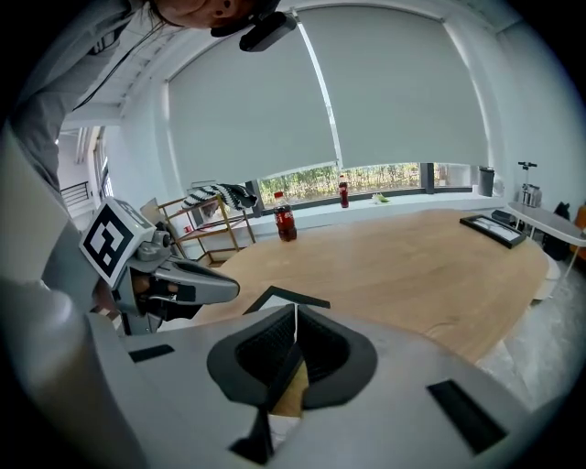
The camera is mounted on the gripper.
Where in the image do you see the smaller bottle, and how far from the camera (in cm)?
(345, 193), 101.4 centimeters
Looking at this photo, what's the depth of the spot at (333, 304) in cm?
20.5 centimeters.
